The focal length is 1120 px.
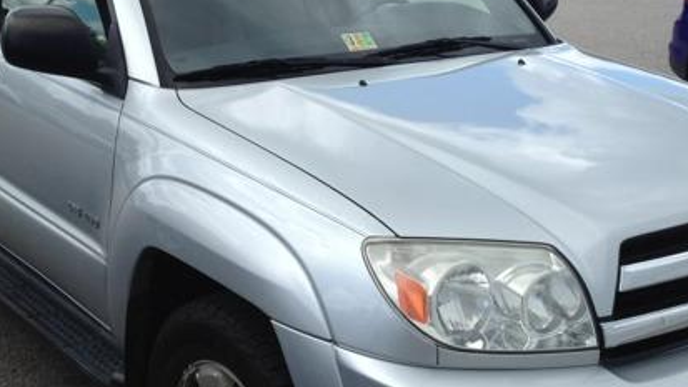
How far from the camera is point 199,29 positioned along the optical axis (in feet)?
10.8

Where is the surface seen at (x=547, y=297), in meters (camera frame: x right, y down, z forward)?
(0.43, 0.22, 2.40)

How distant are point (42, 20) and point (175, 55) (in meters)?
0.38

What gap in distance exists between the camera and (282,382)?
8.27 ft

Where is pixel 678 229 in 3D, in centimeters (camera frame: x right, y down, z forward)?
(75, 8, 254)

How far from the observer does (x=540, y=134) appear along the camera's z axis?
292cm

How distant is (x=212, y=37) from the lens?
3308 mm

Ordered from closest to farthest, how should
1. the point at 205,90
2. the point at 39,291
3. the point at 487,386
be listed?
the point at 487,386, the point at 205,90, the point at 39,291

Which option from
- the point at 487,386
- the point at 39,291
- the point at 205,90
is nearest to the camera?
the point at 487,386

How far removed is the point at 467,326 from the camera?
2374 mm

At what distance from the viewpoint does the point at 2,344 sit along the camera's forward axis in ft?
14.2

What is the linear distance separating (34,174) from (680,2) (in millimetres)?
12920

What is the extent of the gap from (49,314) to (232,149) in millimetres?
1197

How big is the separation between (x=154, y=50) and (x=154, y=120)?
271 millimetres

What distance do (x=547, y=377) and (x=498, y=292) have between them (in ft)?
0.65

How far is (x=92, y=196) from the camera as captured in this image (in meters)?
3.23

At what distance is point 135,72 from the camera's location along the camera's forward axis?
10.4 ft

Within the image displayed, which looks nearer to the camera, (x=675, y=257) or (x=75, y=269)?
(x=675, y=257)

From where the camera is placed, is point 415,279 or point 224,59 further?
point 224,59

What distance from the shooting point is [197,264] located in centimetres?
269

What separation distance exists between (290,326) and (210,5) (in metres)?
1.29

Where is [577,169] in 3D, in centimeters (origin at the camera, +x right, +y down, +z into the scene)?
(56, -6, 270)

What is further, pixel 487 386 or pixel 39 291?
pixel 39 291
